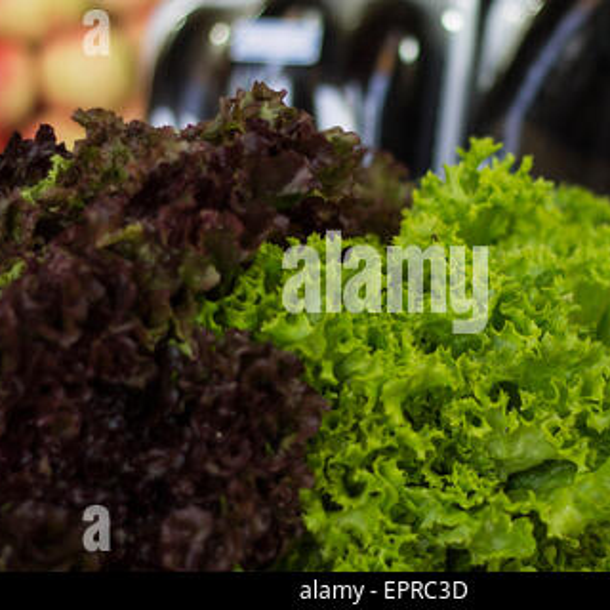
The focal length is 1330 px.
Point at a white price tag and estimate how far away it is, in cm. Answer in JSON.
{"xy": [277, 40], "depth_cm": 93.5}
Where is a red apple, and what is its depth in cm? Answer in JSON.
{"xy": [86, 73], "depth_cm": 102.1}
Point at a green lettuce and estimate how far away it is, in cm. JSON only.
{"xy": [513, 397], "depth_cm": 59.0}
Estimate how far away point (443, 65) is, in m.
0.935
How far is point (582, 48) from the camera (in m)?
0.891
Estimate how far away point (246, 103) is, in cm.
58.0
